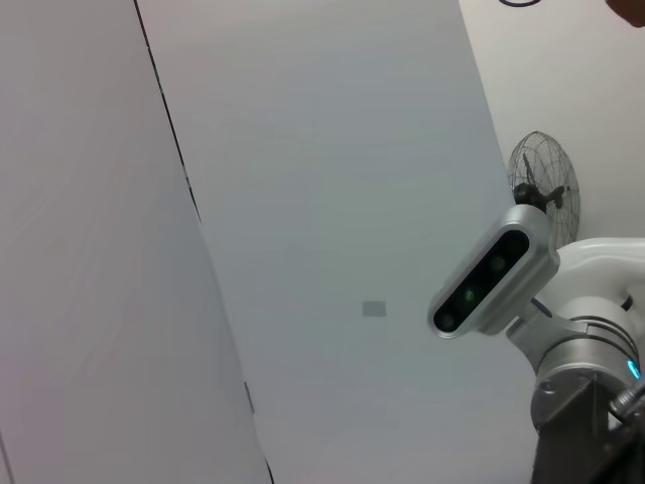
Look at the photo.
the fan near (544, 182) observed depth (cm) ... 242
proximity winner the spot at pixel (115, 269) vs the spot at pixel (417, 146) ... spot at pixel (115, 269)
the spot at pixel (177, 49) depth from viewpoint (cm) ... 83
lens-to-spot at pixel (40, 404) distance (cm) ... 49
